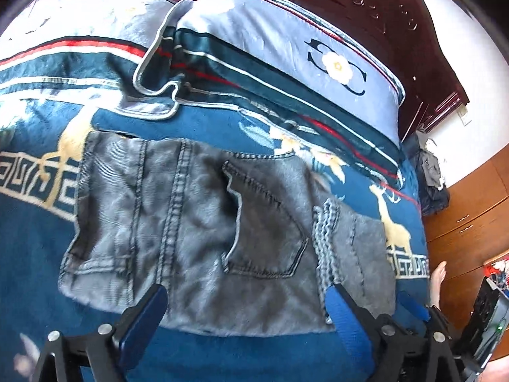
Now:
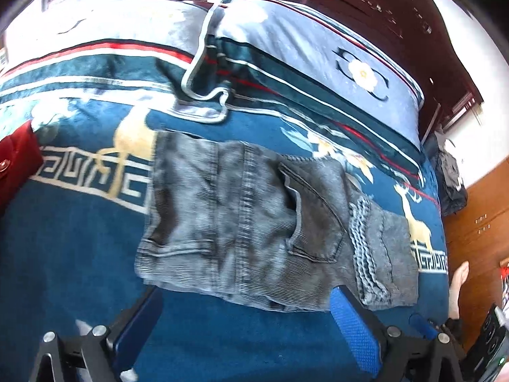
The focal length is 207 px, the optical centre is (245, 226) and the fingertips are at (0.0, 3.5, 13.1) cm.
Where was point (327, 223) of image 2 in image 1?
[283, 231]
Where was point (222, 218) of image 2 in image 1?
[143, 230]
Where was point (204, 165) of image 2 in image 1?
[130, 168]
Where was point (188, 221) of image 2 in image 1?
[109, 234]
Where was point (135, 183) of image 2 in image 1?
[72, 189]
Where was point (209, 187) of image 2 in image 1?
[133, 193]
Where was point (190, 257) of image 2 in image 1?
[106, 276]
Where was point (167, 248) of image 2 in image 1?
[87, 264]
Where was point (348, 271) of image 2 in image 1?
[309, 286]
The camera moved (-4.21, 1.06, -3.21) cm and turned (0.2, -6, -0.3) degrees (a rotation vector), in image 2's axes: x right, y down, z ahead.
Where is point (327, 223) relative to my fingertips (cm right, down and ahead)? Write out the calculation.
Match in image 1: (283, 231)
Lens distortion: too large to triangulate
Estimated depth: about 26.8 cm
Right of the camera: about 11.3 cm
Down from the camera: about -0.5 cm
From the fingertips = (right, down, depth) - fingertips = (11.3, -0.5, 26.8) - (0.0, 3.5, 13.1) = (11.3, -4.0, 13.7) cm
Between the fingers? no
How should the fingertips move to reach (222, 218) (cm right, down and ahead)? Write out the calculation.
Match in image 1: (143, 230)
Lens distortion: too large to triangulate
Estimated depth: about 18.6 cm
Right of the camera = (x - centre x) * depth / focal length = (222 - 245) * 18.6 / 207 = -2.1 cm
Down from the camera = (y - centre y) * depth / focal length = (218 - 226) * 18.6 / 207 = -0.7 cm
From the fingertips = (right, down, depth) - fingertips = (-2.1, -0.7, 18.6) - (0.0, 3.5, 13.1) = (-2.1, -4.2, 5.5) cm
Between the fingers? no
